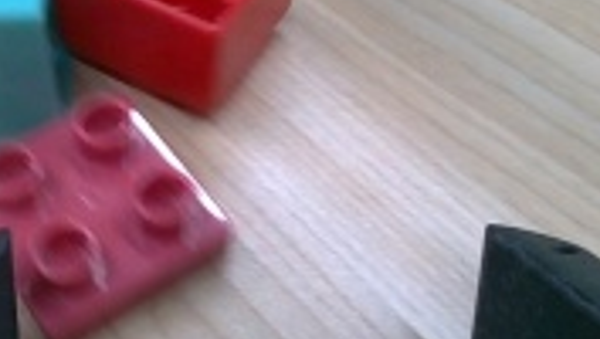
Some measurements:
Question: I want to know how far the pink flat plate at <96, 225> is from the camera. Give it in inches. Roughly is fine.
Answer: 4 in.

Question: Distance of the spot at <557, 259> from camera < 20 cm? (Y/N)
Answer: Y.

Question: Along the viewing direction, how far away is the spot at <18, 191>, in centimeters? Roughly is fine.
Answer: 10 cm.

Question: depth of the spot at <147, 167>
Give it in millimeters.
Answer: 111 mm.

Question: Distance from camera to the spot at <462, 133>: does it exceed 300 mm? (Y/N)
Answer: N.

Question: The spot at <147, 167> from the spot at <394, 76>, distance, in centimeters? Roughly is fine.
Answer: 5 cm.

